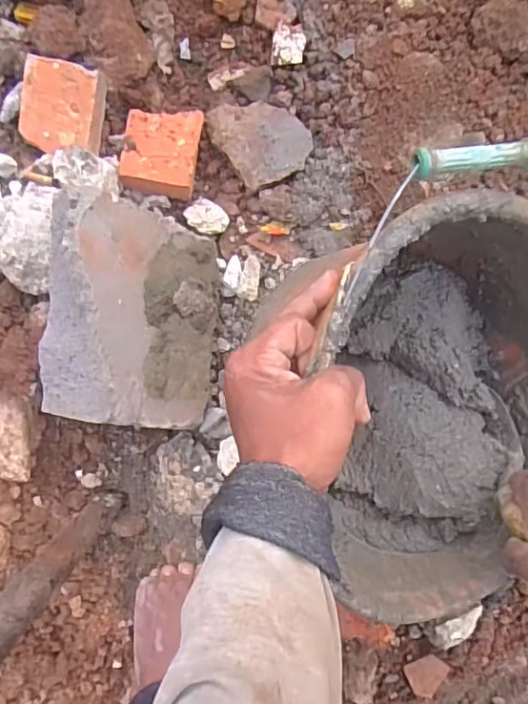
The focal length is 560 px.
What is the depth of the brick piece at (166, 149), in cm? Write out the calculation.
Opposite edges: (182, 111), (182, 200)
Real span ≈ 10.0 cm
Span in the image = 200 - 111 = 89 px
Distance = focal length * real span / span in the image = 560 * 10.0 / 89 = 62.9 cm
